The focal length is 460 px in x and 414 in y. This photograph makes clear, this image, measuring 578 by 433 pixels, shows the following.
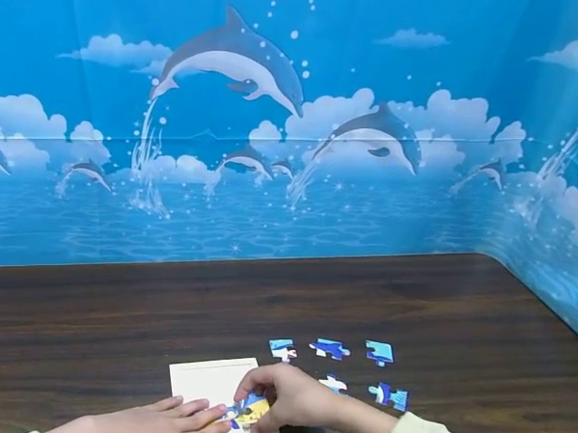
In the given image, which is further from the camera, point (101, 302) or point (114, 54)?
point (101, 302)

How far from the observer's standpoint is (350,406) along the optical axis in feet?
1.42

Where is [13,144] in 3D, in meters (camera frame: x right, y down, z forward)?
(-0.374, -0.111, 0.562)

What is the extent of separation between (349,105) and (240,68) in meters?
0.16

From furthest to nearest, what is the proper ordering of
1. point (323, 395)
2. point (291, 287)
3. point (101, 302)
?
point (291, 287), point (101, 302), point (323, 395)

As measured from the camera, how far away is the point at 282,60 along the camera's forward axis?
58.2 centimetres

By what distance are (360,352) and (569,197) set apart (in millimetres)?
351

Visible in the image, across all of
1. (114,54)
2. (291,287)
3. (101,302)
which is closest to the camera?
(114,54)

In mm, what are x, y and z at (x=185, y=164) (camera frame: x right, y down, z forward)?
(-146, -83, 638)

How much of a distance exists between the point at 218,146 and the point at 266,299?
0.845 ft

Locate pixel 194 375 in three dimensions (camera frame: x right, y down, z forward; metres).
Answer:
(-0.201, 0.383, 0.964)

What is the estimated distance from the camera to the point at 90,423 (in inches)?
14.55

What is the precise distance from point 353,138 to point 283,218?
6.56 inches

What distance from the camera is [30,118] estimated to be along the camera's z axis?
1.787ft

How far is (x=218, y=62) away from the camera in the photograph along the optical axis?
56.7cm

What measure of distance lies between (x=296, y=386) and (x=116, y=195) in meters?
0.39

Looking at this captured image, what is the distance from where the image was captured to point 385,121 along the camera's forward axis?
0.67 metres

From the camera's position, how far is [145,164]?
2.041 feet

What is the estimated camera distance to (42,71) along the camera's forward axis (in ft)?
1.69

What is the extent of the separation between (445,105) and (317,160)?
179 mm

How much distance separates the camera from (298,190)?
0.70 metres

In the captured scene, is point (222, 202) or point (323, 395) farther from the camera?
point (222, 202)
